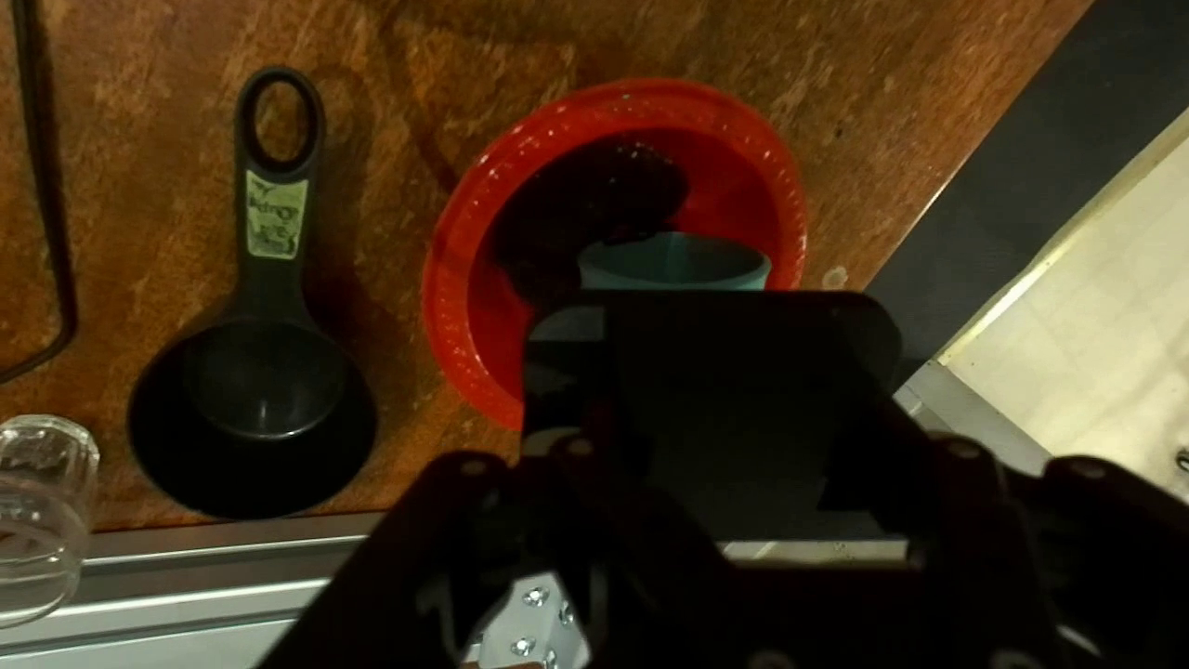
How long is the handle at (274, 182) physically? Approx. 78 mm
